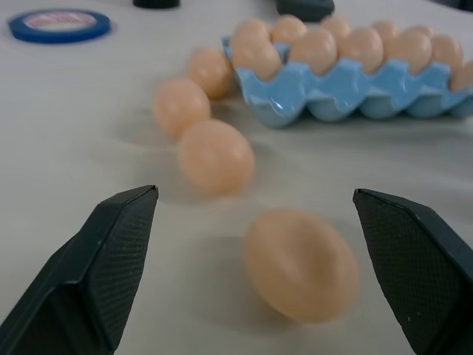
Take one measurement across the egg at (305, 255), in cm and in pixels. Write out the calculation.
Real size ≈ 4.1 cm
Edge pixels: (273, 307), (327, 223)
Apparent size = sqrt((327 - 273)^2 + (307 - 223)^2) = 100 px
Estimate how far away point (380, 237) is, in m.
0.086
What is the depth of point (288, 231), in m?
0.114
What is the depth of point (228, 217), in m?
0.157
